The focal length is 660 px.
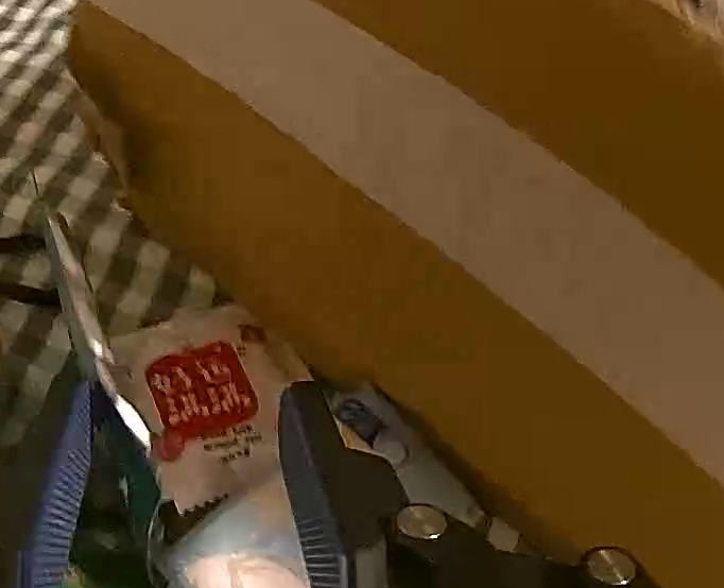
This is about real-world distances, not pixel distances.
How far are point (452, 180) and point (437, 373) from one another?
49 millimetres

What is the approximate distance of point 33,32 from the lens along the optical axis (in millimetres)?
276

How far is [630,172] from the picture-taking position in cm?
8.7

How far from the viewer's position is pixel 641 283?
96mm

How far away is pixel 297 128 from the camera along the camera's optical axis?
12.1 cm

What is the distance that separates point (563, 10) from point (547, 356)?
2.43 inches

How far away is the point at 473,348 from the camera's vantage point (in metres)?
0.129

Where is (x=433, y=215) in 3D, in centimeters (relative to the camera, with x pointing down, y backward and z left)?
(-1.3, -11.4, -1.3)

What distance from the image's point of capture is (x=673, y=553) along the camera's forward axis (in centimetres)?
12.8

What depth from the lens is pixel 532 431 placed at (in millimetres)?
133

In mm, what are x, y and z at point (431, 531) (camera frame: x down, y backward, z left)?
(30, -81, -10)

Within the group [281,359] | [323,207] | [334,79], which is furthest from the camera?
[281,359]

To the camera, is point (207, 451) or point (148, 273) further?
point (148, 273)

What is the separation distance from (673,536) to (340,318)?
0.093 meters

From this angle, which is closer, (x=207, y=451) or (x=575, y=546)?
(x=575, y=546)

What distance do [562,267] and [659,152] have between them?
0.089 ft

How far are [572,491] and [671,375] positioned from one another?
4.5 centimetres

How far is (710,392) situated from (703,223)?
31 millimetres

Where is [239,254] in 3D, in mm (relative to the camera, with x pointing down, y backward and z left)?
(-10, -164, 31)

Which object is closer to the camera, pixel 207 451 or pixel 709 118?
pixel 709 118

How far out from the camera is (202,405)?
0.182 metres

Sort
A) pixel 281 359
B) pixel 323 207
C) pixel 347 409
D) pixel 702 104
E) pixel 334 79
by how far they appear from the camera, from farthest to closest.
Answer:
pixel 281 359 → pixel 347 409 → pixel 323 207 → pixel 334 79 → pixel 702 104

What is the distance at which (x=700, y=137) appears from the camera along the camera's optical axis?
7.8cm
